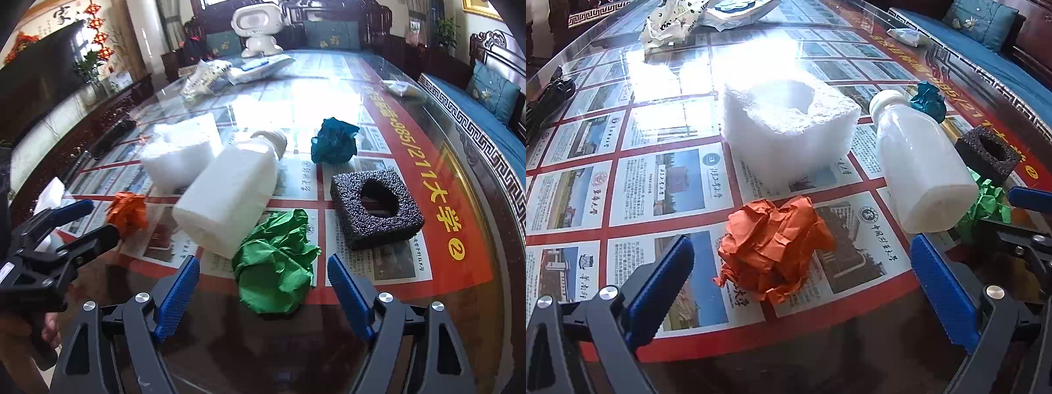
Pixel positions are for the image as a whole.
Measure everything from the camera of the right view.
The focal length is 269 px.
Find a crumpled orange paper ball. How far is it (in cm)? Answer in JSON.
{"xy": [772, 249], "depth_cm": 12.4}
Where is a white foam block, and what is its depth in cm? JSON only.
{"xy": [788, 127], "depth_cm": 17.0}
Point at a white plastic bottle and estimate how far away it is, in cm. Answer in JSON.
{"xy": [921, 166], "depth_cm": 15.9}
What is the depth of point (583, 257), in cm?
12.9
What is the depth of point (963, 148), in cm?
24.0
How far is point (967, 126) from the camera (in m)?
0.311
